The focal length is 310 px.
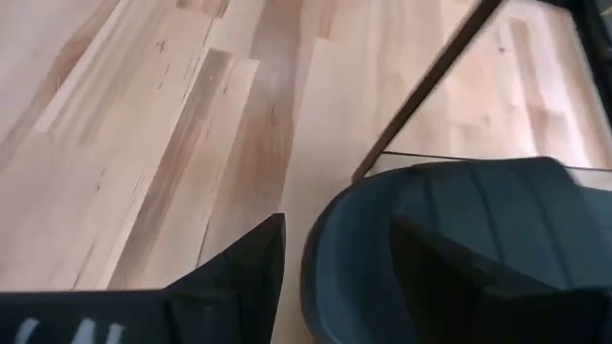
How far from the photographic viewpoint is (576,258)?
6.04 inches

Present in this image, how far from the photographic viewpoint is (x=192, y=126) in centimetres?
23.4

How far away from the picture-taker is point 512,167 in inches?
6.87

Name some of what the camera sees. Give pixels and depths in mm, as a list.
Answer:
- black slide (478, 220): 156 mm

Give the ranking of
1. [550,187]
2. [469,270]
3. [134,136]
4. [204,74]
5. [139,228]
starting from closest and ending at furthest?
[469,270] → [550,187] → [139,228] → [134,136] → [204,74]

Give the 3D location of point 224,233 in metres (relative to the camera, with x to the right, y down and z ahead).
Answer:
(-0.058, 0.040, 0.203)

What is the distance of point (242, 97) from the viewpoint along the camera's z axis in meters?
0.25

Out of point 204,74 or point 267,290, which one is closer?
point 267,290

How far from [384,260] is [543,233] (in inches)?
3.32

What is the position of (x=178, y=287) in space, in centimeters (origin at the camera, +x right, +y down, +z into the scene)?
(-2.5, 2.1, 5.8)

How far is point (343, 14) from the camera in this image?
32.2 cm

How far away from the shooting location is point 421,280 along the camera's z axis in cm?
8.0

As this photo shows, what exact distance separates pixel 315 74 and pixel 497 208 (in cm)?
18.6

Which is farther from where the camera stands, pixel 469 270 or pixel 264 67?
pixel 264 67

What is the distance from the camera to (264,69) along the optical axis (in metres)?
0.27

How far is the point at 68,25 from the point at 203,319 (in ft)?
1.03

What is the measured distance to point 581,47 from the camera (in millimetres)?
377
